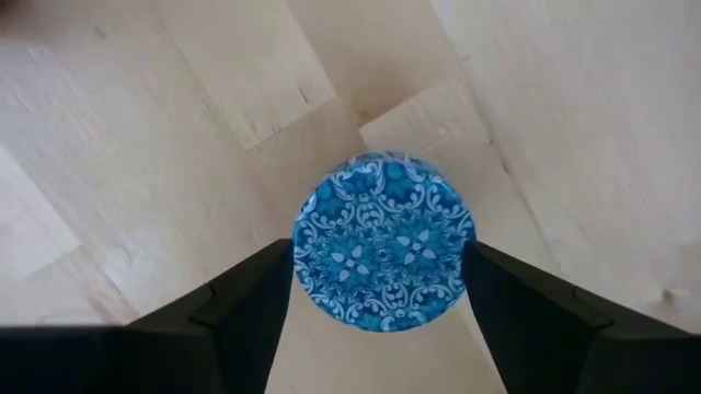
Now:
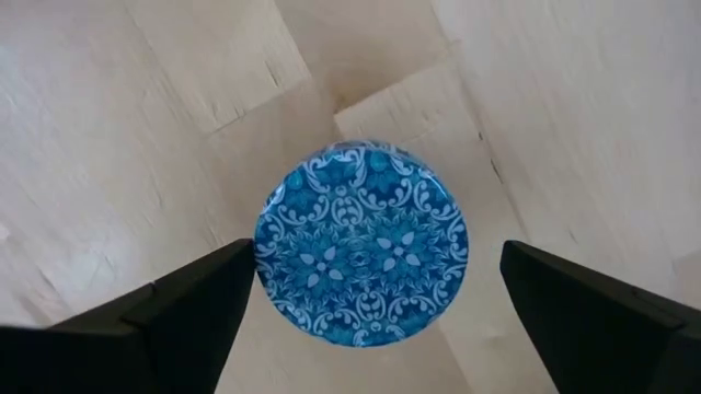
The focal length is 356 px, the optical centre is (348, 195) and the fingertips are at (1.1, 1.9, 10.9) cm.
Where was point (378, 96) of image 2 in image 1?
[397, 110]
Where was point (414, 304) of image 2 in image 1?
[432, 292]
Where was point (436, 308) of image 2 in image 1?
[452, 294]
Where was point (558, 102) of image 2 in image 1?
[561, 106]
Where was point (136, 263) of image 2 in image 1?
[187, 265]
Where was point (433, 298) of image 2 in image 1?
[448, 286]
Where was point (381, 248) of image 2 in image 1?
[401, 245]
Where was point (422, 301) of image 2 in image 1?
[439, 289]
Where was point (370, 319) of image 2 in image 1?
[395, 306]
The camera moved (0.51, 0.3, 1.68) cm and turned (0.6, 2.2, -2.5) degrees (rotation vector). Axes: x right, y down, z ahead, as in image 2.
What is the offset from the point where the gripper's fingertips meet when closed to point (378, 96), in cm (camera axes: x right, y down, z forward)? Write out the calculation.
In image 1: (397, 110)
Lens distortion: small
Corrected for the turn = (397, 110) rotated by (-0.6, -2.2, 2.5) degrees = (387, 116)
Disparity in y = 116 - 96 = 20 px
Pixels from centre = 116 - 195 = -79 px
Depth = (focal length * move down - pixels from centre * move ahead) / disparity = (356 * 0.3 - (-79) * 1.68) / 20 = (106.8 - (-132.72)) / 20 = 239.52 / 20 = 12.0 cm
Right of the camera = (x - centre x) * depth / focal length = (378 - 348) * 12.0 / 356 = 1.0 cm
Down from the camera = (y - centre y) * depth / focal length = (96 - 195) * 12.0 / 356 = -3.3 cm
From the fingertips = (right, down, depth) - fingertips = (1.0, -3.3, 12.0) - (1.1, 1.9, 10.9) = (-0.1, -5.2, 1.1) cm
Is that point where the fingertips would close? no
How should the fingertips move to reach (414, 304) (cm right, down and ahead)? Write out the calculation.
In image 1: (432, 292)
Lens distortion: small
Corrected for the turn = (432, 292) rotated by (-0.6, -2.2, 2.5) degrees = (414, 298)
Disparity in y = 298 - 304 = -6 px, too small to triangulate
Estimated depth ≈ 10.5 cm
Right of the camera = (x - centre x) * depth / focal length = (414 - 348) * 10.5 / 356 = 1.9 cm
Down from the camera = (y - centre y) * depth / focal length = (304 - 195) * 10.5 / 356 = 3.2 cm
From the fingertips = (right, down, depth) - fingertips = (1.9, 3.2, 10.5) - (1.1, 1.9, 10.9) = (0.8, 1.3, -0.4) cm
Is that point where the fingertips would close? maybe
